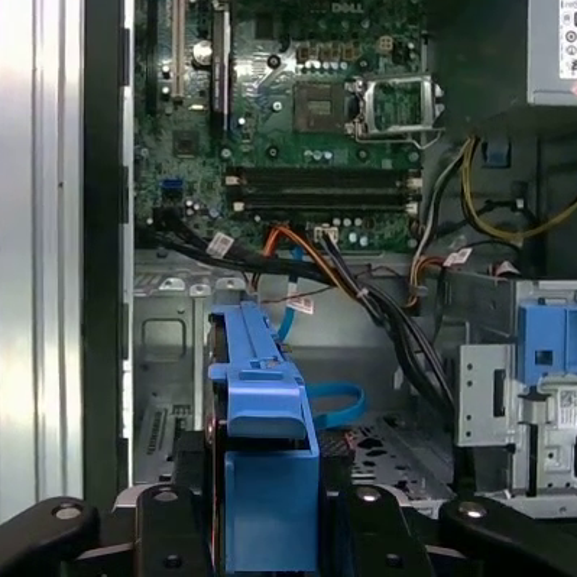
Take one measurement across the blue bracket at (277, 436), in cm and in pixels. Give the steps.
Actual size ≈ 2.0 cm
Edges: (227, 441), (314, 434)
Size in the image = sqrt((314 - 227)^2 + (441 - 434)^2) = 87 px
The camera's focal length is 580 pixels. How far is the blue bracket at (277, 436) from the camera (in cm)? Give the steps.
Distance = focal length * actual size / size in the image = 580 * 2.0 / 87 = 13.3 cm
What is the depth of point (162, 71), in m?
0.463
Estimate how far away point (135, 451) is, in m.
0.383
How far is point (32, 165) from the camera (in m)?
0.484
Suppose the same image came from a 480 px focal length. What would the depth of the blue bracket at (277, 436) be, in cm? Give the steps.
Distance = focal length * actual size / size in the image = 480 * 2.0 / 87 = 11.0 cm
